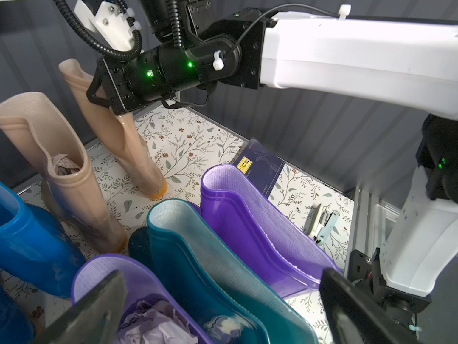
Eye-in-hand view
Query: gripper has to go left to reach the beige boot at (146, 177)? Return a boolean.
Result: true
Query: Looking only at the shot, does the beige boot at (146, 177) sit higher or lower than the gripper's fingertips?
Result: The beige boot at (146, 177) is higher in the shot.
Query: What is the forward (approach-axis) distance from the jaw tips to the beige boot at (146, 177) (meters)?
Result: Still 0.310 meters.
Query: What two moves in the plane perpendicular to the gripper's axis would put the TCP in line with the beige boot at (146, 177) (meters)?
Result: Shift 0.159 meters to the left and 0.131 meters down.
